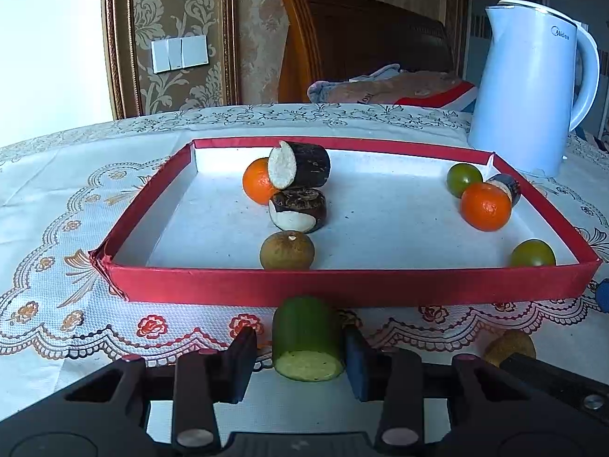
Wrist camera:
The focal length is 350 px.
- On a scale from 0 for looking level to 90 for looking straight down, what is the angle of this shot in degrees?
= 33
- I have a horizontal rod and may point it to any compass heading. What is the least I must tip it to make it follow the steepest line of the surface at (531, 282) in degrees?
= 81
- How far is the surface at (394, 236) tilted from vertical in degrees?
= 89
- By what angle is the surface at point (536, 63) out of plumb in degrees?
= 4
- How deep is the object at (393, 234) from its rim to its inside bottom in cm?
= 3.1
